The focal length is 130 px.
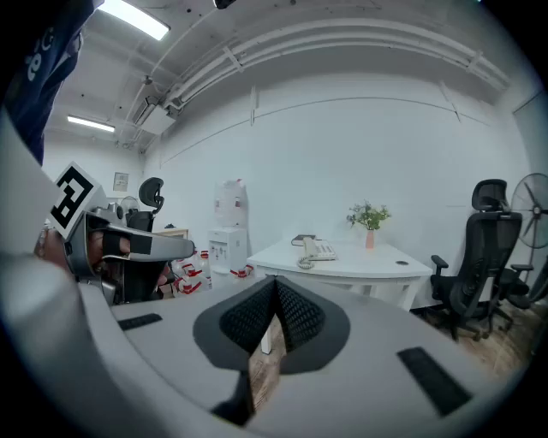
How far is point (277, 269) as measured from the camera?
0.604m

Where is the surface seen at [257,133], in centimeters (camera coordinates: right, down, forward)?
(-17.6, -93.2, 135.6)

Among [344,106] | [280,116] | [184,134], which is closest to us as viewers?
[344,106]

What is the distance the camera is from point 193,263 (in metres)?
1.430

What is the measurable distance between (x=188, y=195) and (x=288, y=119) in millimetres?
1810

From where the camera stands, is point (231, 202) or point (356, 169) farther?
point (231, 202)

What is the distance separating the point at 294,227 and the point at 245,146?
1098 millimetres

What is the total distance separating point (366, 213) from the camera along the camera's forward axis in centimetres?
73.8

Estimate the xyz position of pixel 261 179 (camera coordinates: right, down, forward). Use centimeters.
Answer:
(-11.4, -36.5, 132.1)

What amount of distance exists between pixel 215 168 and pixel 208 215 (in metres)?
0.635

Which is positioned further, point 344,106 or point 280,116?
point 280,116

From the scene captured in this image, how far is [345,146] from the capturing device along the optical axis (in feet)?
3.225

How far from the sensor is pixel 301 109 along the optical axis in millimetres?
1140

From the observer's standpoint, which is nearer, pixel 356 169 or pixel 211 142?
pixel 356 169

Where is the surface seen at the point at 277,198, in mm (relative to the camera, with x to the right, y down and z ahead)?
(52, -148, 1244)

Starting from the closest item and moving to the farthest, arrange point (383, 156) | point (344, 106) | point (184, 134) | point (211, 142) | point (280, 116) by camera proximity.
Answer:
point (383, 156), point (344, 106), point (280, 116), point (211, 142), point (184, 134)

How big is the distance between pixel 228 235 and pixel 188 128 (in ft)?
8.041

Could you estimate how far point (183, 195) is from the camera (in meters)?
1.943

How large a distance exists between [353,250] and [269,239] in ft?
2.510

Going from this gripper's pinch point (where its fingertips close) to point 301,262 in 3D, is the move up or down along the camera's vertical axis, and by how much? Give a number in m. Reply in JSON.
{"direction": "down", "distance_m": 0.175}

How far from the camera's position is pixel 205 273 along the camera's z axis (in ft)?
4.541

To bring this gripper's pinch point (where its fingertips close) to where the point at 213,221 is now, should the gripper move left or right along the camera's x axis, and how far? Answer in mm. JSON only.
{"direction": "left", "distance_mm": 764}

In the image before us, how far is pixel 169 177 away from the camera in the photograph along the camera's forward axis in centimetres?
222.4

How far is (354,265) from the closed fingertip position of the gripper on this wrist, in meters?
0.611

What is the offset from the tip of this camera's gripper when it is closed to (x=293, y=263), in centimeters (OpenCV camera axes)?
(10.7, 18.8, 49.1)

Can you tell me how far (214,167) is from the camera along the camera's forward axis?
162.7 centimetres

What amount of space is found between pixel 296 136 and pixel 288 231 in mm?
943
